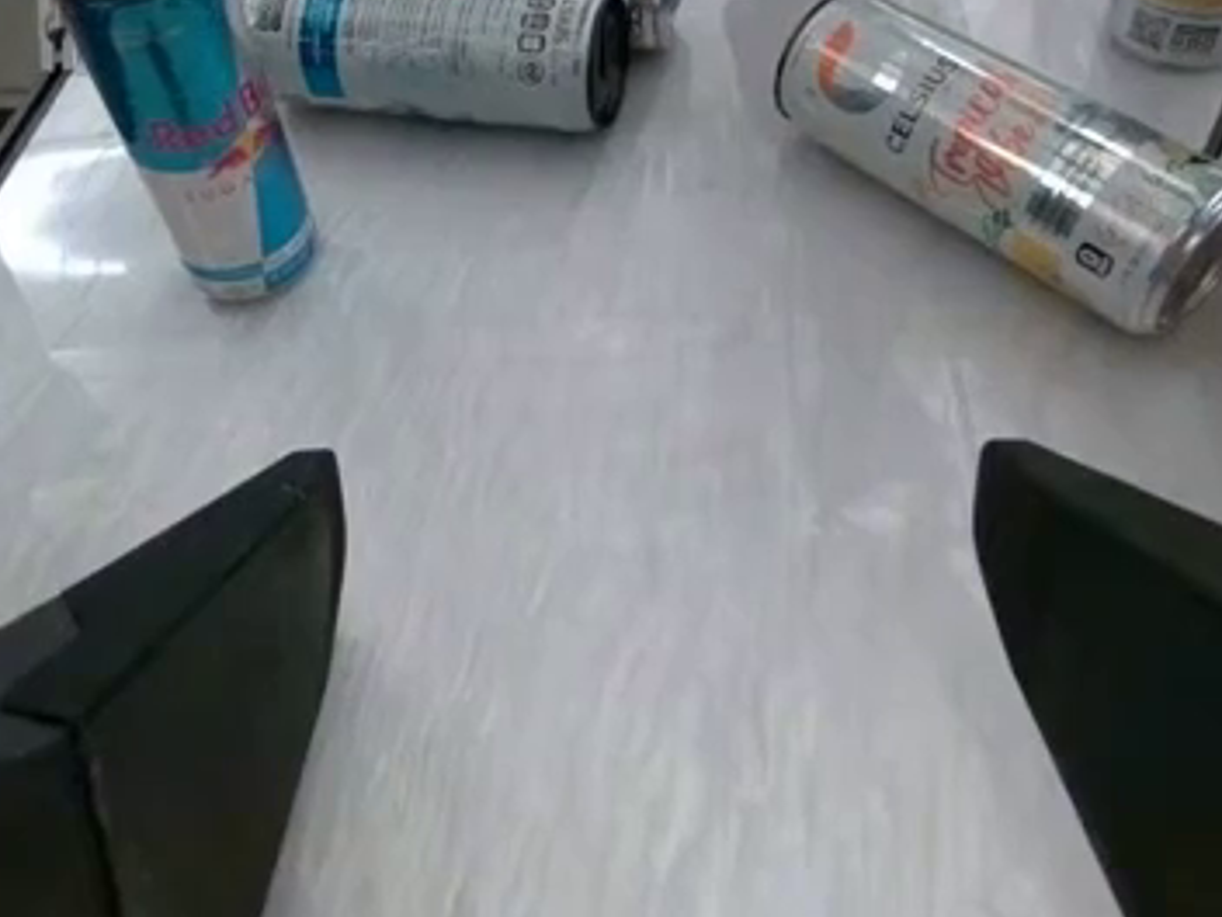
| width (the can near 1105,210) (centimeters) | 5.3 |
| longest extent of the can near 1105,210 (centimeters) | 15.8 |
